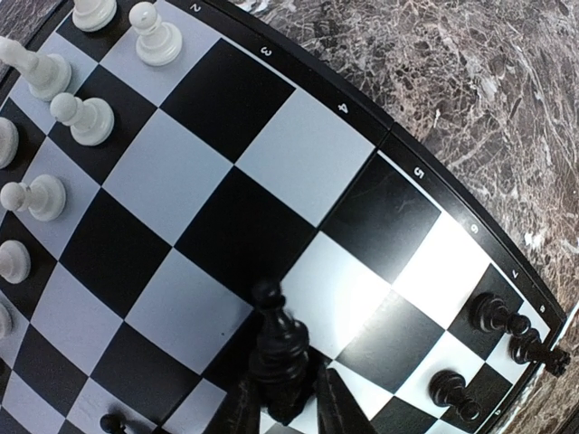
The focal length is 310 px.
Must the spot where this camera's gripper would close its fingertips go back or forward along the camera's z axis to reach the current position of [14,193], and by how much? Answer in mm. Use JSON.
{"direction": "back", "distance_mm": 27}

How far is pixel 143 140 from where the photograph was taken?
90 millimetres

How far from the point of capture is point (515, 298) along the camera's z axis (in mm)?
103

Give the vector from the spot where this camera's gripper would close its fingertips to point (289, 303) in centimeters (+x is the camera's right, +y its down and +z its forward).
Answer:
(0.0, -2.7, 0.3)

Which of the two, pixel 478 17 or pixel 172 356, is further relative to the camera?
pixel 478 17

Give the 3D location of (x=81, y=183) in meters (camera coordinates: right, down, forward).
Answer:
(-0.066, -0.012, 0.088)

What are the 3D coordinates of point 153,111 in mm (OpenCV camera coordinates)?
(-41, -34, 90)

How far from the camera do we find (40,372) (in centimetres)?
8.8

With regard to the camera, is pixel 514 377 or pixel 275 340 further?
pixel 514 377

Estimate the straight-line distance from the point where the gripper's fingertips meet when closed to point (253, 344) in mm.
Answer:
18

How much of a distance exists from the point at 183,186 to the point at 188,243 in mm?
17

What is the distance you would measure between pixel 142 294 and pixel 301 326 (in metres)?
0.051

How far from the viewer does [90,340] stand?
0.296 feet

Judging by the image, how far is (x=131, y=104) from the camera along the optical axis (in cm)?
8.9

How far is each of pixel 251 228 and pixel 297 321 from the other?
0.031m

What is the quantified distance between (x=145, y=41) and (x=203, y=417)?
0.424 ft

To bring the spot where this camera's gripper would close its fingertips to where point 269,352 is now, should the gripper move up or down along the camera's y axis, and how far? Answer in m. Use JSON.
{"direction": "up", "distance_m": 0.017}

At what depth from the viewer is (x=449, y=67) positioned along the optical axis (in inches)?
4.49

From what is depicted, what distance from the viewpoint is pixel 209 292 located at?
93mm

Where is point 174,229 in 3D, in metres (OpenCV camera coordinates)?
(-0.033, 0.003, 0.092)

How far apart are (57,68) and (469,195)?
153 millimetres

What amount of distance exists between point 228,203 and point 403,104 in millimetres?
79

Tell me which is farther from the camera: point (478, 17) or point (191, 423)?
point (478, 17)

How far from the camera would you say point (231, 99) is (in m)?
0.092

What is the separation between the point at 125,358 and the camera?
0.300 feet
